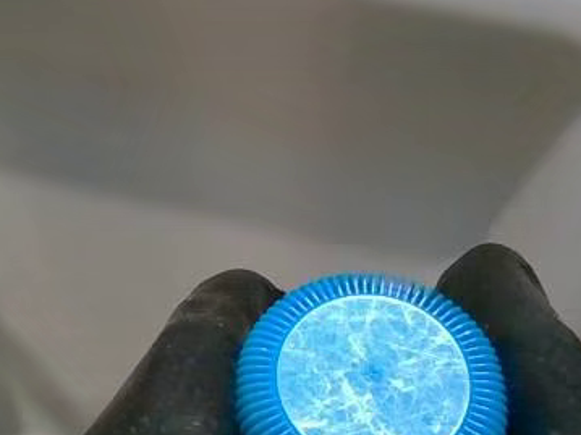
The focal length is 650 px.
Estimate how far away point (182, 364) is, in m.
0.069
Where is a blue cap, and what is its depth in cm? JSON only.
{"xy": [369, 390], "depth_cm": 6.9}
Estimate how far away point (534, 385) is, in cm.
6.8
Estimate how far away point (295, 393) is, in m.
0.068
